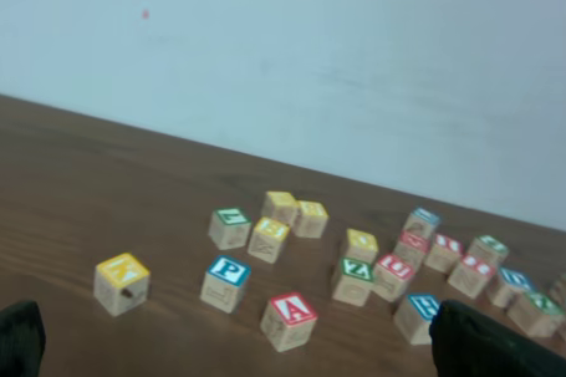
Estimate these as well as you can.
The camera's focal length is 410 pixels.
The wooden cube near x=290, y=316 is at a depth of 30.5cm.
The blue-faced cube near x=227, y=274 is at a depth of 33.1cm.
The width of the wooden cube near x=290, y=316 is 4.1cm.
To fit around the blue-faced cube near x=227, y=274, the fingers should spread 3.4cm.
